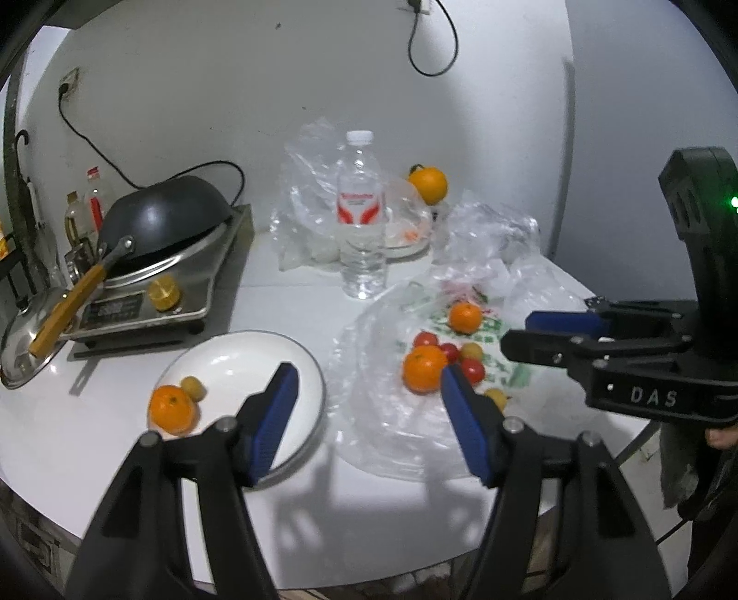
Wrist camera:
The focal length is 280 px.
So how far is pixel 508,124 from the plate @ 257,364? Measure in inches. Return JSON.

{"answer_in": 33.7}

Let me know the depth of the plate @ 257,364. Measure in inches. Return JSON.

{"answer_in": 11.0}

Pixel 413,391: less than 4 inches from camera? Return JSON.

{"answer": false}

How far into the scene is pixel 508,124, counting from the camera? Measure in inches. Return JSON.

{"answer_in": 24.9}

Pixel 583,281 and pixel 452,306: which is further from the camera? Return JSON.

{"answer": "pixel 583,281"}

